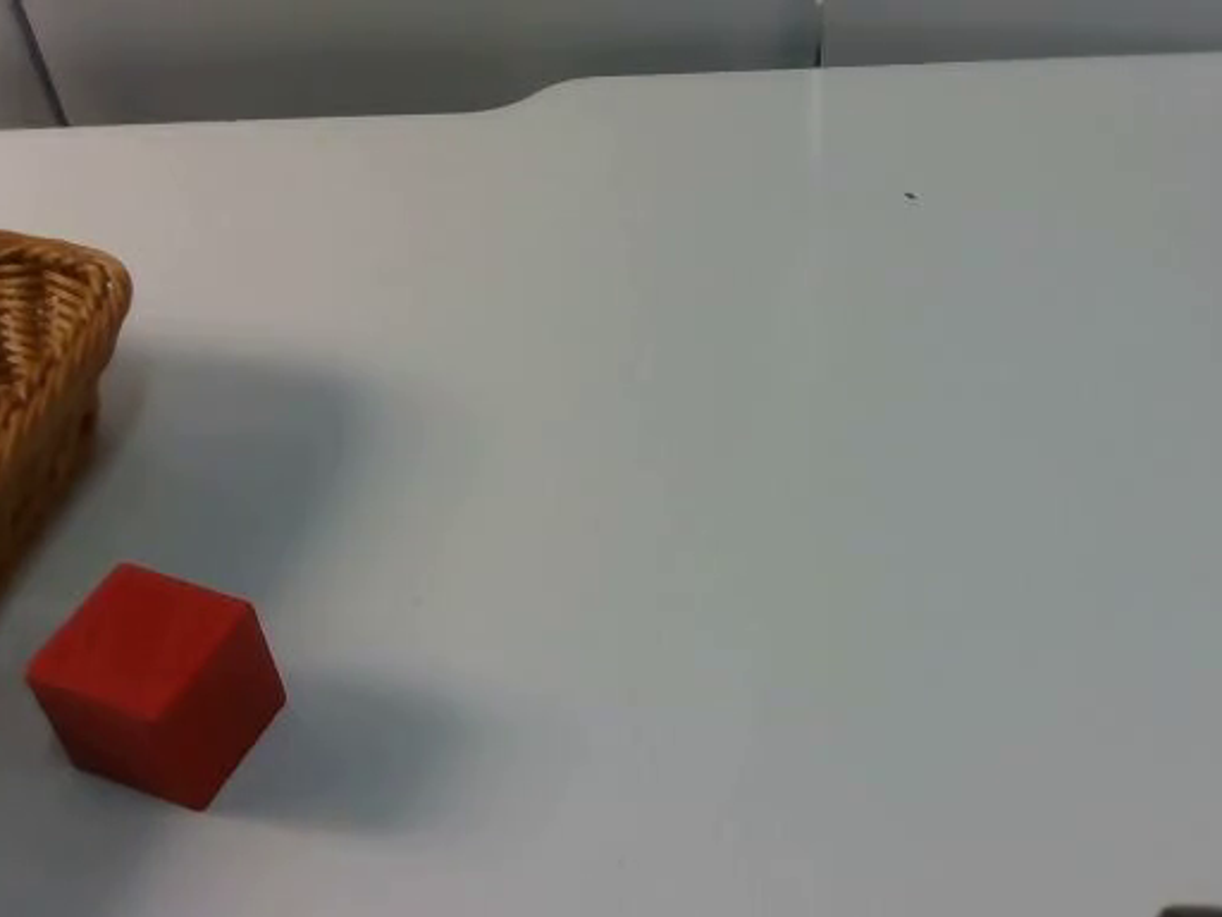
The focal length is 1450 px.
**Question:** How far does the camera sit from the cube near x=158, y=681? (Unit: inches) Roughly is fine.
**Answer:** roughly 17 in

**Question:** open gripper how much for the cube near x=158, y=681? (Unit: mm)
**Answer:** roughly 68 mm

